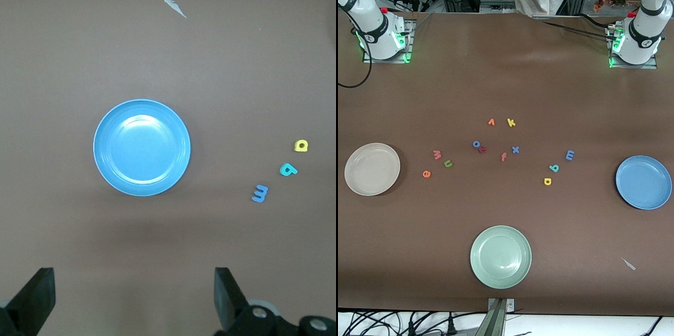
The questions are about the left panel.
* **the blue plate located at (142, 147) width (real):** 20 cm
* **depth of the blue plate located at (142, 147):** 57 cm
